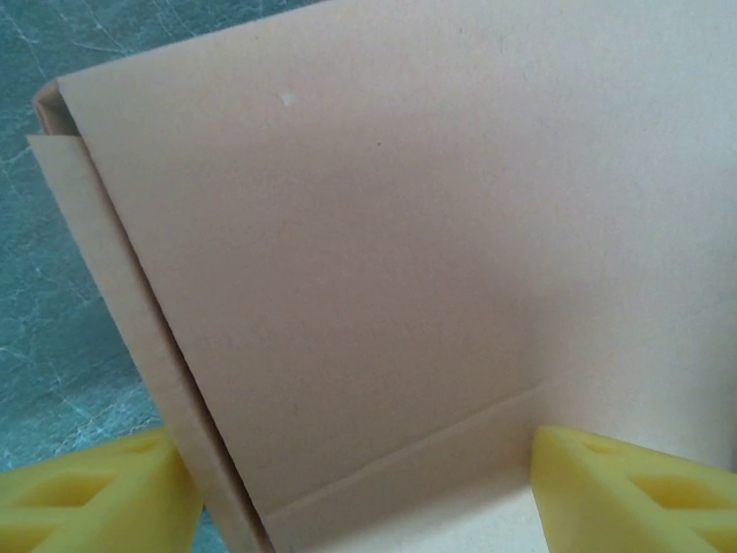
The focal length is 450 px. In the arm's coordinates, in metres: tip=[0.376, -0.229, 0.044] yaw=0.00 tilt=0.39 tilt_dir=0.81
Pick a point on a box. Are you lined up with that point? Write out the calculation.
Box: at (403, 265)
Where the gripper would land: (368, 445)
Error right in the image ~ 0.005 m
Error up in the image ~ 0.039 m
Image right, in the arm's axes = (cos(yaw), sin(yaw)) = (cos(0.00), sin(0.00)) = (1.000, 0.000)
Image up, in the arm's axes = (-sin(yaw), cos(yaw)) = (0.000, 1.000)
Move = error right * image right + error up * image up = 0.005 * (1.000, 0.000) + 0.039 * (0.000, 1.000) = (0.005, 0.039) m
Goal = tip + move = (0.376, -0.229) + (0.005, 0.039) = (0.381, -0.190) m
Distance to move = sqrt(0.005**2 + 0.039**2) = 0.039 m
Lined up (within 0.02 m)? 0.039 >= 0.02, so no
